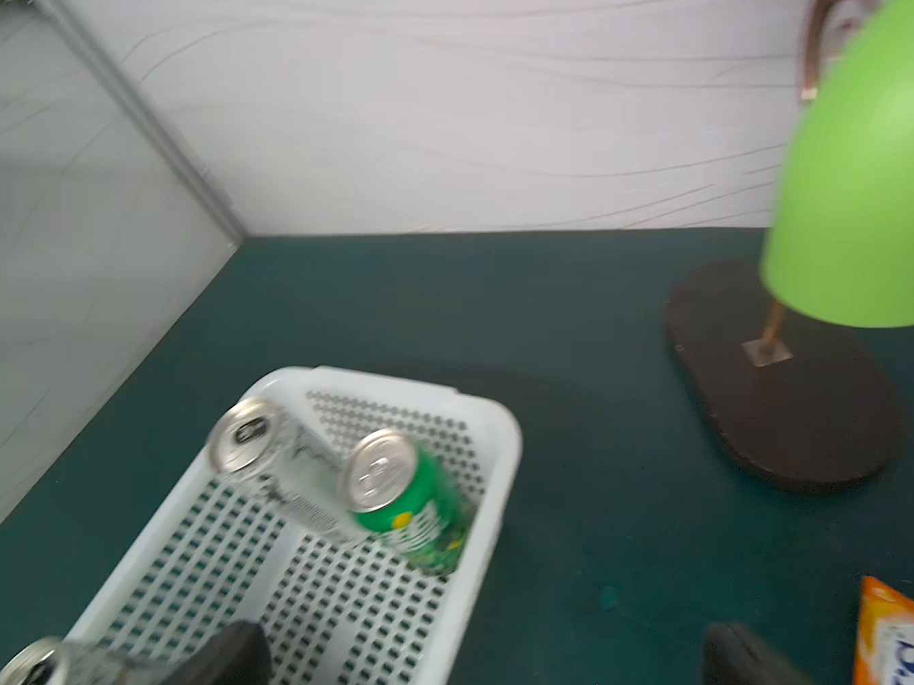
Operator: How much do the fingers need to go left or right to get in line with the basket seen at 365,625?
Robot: left: 8.9 cm
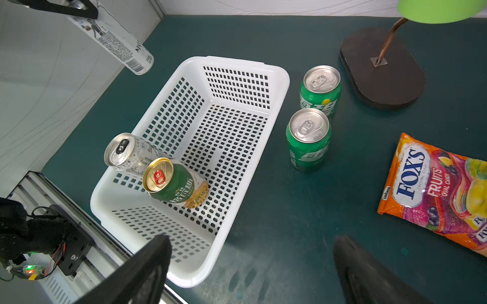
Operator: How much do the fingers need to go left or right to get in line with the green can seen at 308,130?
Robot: right: 8.7 cm
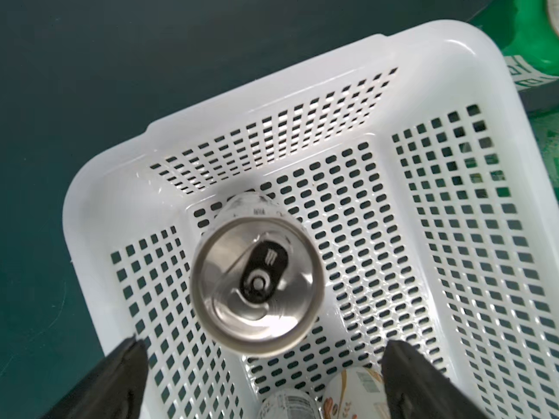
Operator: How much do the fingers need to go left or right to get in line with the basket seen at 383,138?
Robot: right: 10.2 cm
